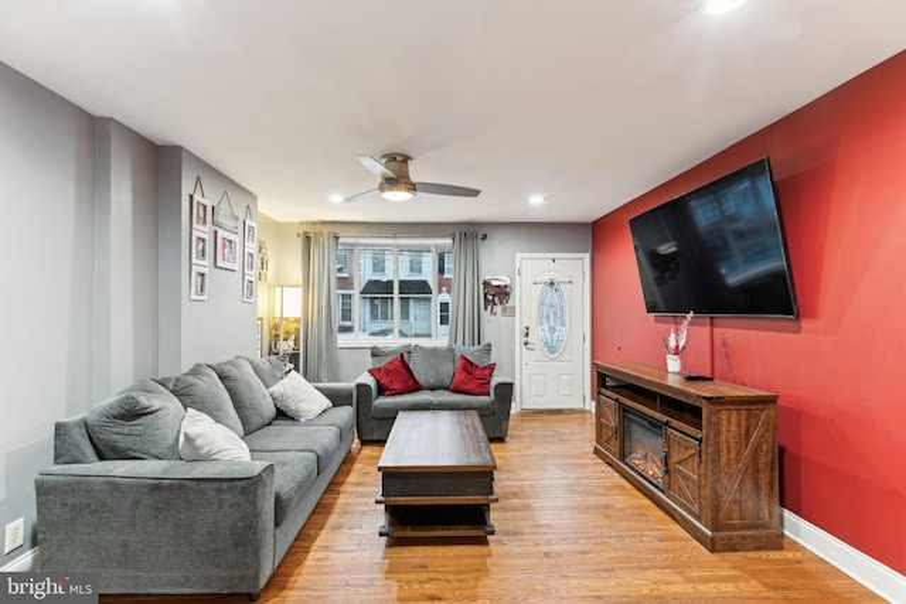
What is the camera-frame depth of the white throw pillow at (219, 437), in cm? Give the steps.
Opposite edges: (178, 448), (249, 448)
Real size across the view: about 37.9 cm
Apparent size = 249 - 178 = 71 px
Focal length: about 440 px
Distance = focal length * real size / apparent size = 440 * 37.9 / 71 = 234.9 cm
